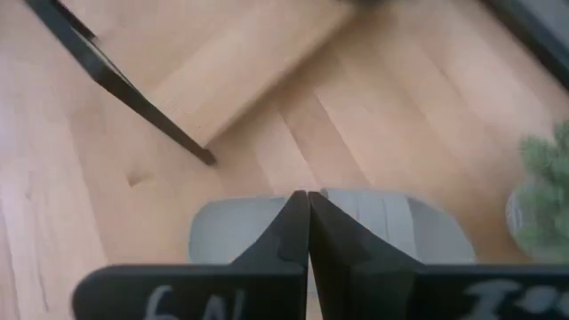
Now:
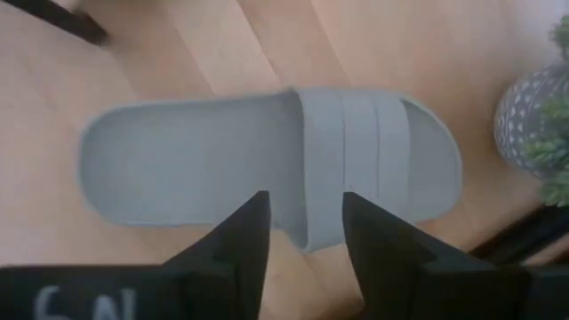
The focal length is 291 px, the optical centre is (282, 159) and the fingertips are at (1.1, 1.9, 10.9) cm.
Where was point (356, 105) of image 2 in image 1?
[367, 197]
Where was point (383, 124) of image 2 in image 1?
[389, 211]
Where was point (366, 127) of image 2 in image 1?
[376, 212]
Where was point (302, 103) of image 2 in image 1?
[328, 196]
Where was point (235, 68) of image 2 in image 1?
[289, 176]
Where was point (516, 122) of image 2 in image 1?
[517, 217]
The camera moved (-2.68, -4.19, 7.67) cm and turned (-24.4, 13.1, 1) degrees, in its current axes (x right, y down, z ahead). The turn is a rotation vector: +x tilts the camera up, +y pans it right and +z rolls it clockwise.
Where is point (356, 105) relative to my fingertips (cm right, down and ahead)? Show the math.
Match in image 1: (367, 197)
Lens distortion: small
Without the rotation = (367, 197) rotated by (24.4, -13.1, -1) degrees = (299, 70)
Shift in x = 299 − 356 = -57 px
Pixels from centre = 299 − 282 = 17 px
Depth = (focal length × move right − pixels from centre × move ahead) / shift = (291 × (-2.68) − 17 × 7.67) / (-57) = (-779.88 − 130.39) / (-57) = -910.27 / (-57) = 16.0 cm
Right of the camera = (x − centre x) × depth / focal length = (356 − 282) × 16.0 / 291 = 4.1 cm
Down from the camera = (y − centre y) × depth / focal length = (105 − 159) × 16.0 / 291 = -3.0 cm
Offset = (right, down, depth) − fingertips = (4.1, -3.0, 16.0) − (1.1, 1.9, 10.9) = (3.0, -4.9, 5.1) cm
Between the fingers? no
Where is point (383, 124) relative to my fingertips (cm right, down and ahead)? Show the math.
Match in image 1: (389, 211)
Lens distortion: small
Without the rotation = (389, 211) rotated by (24.4, -13.1, -1) degrees = (318, 84)
Shift in x = 318 − 383 = -65 px
Pixels from centre = 318 − 282 = 36 px
Depth = (focal length × move right − pixels from centre × move ahead) / shift = (291 × (-2.68) − 36 × 7.67) / (-65) = (-779.88 − 276.12) / (-65) = -1056 / (-65) = 16.2 cm
Right of the camera = (x − centre x) × depth / focal length = (383 − 282) × 16.2 / 291 = 5.6 cm
Down from the camera = (y − centre y) × depth / focal length = (124 − 159) × 16.2 / 291 = -1.9 cm
Offset = (right, down, depth) − fingertips = (5.6, -1.9, 16.2) − (1.1, 1.9, 10.9) = (4.5, -3.8, 5.3) cm
Between the fingers? no
